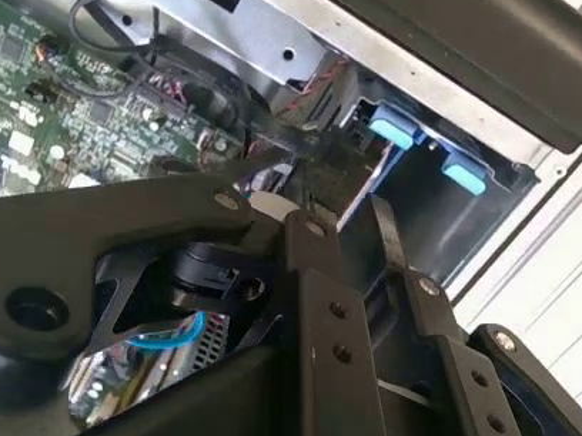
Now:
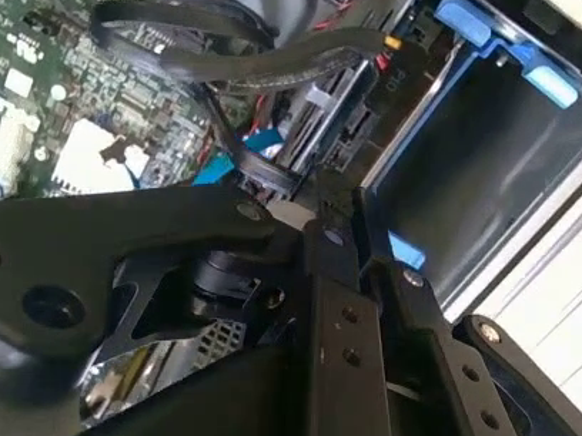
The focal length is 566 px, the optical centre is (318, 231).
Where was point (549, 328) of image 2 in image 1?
hidden
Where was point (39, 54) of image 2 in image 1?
[39, 118]
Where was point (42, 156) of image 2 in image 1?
hidden
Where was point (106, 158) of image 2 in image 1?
hidden
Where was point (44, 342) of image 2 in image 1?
on the gripper
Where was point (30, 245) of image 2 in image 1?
on the gripper
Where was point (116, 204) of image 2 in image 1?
on the gripper
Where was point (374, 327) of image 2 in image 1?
on the gripper
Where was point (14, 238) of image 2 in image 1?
on the gripper
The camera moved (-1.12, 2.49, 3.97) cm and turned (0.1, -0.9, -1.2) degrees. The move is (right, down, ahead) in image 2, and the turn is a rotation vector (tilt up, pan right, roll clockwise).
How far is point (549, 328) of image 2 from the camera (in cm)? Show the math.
Same point in image 1: hidden, so can't triangulate
Depth by eye ≈ 39.3 cm
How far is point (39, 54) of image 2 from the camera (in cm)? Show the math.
Same point in image 1: (39, 118)
Lens distortion: small
Corrected for the turn = (39, 118) rotated by (-0.1, 0.9, 1.2) degrees = (52, 114)
Disparity in y = 114 - 54 = 60 px
Pixels from centre = 114 - 231 = -117 px
Depth = (focal length × move down - pixels from centre × move ahead) / disparity = (566 × 2.49 - (-117) × 3.97) / 60 = (1409.34 - (-464.49)) / 60 = 1873.83 / 60 = 31.2 cm
